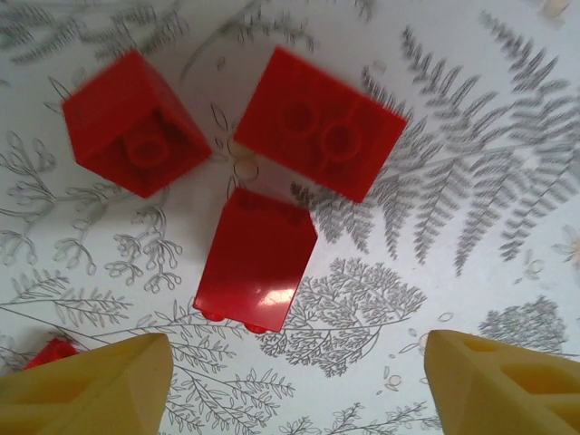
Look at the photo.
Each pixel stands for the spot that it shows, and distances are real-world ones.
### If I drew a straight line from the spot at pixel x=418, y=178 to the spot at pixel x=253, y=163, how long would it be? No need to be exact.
about 3 inches

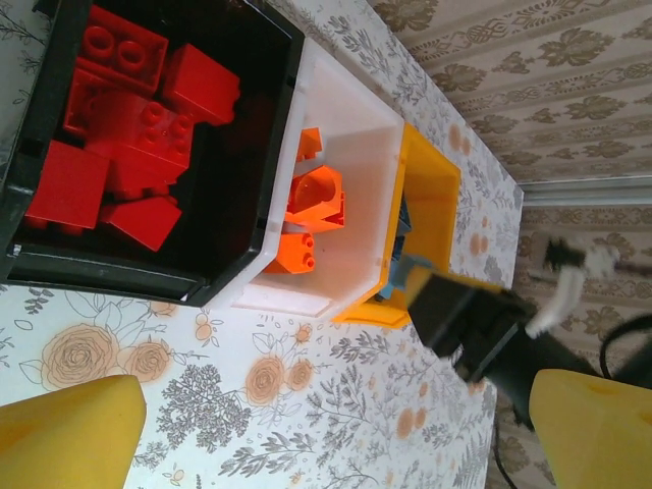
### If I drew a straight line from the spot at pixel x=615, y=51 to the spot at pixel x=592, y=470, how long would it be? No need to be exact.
about 21 inches

